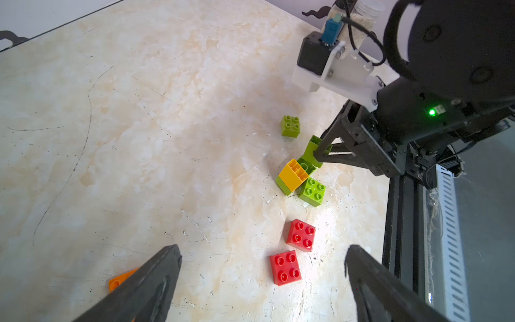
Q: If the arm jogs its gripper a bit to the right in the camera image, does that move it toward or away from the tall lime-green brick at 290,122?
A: Toward
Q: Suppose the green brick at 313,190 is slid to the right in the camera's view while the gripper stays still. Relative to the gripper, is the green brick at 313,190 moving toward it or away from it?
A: Away from it
